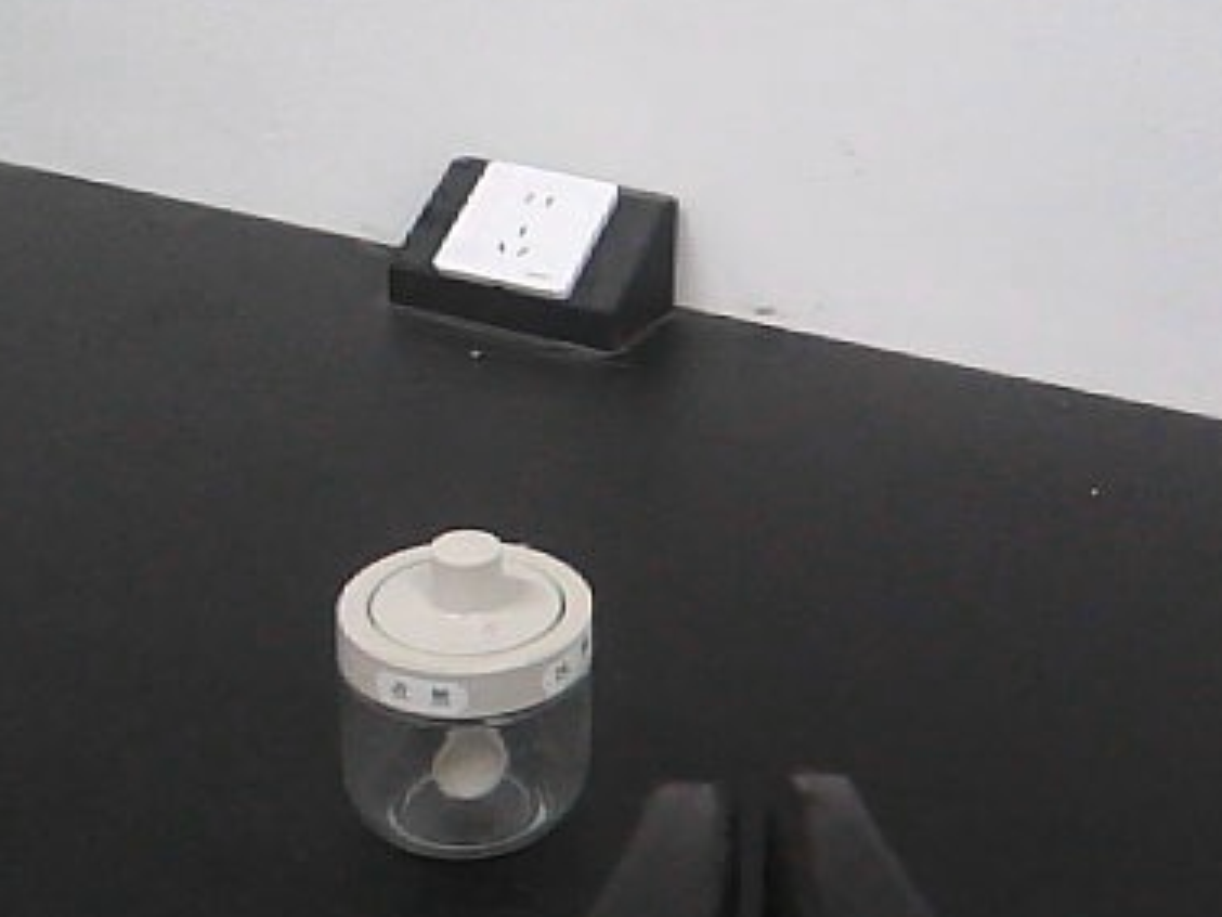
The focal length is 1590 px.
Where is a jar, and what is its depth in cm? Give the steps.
Location: (466, 629)
Edge pixels: (463, 531), (463, 856)
Apparent size = 856 - 531 = 325 px
Real size ≈ 10.4 cm
Depth = focal length * real size / apparent size = 1590 * 10.4 / 325 = 50.9 cm
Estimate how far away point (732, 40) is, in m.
0.892
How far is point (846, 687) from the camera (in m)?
0.622
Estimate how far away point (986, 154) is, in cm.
86.7
